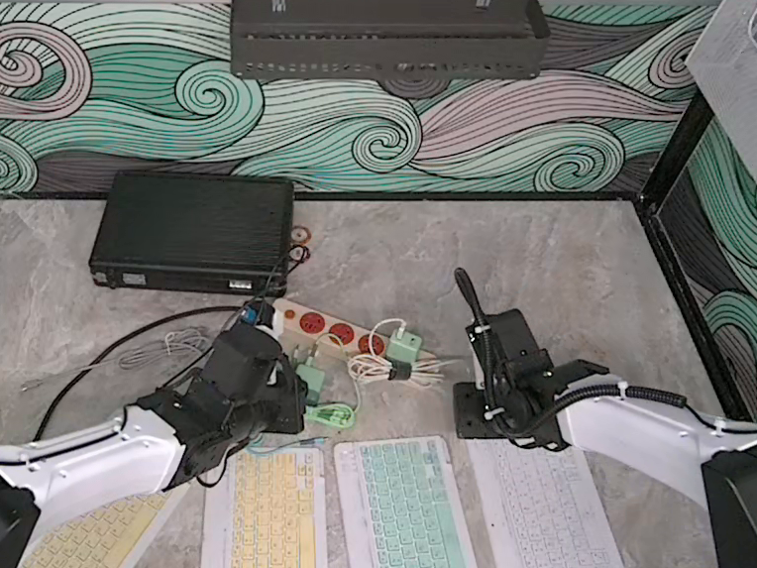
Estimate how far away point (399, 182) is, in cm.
126.8
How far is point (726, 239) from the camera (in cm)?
108.7
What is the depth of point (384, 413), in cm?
97.3
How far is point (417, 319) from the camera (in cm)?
107.8
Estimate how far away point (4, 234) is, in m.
1.187
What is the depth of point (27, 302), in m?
1.098
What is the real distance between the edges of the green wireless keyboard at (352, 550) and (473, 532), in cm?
14.8
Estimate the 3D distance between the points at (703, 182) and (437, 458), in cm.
63.6
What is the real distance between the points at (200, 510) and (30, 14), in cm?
71.8
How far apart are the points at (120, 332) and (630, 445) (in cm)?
70.4
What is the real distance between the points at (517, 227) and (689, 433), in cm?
69.6
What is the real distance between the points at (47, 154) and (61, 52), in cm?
20.4
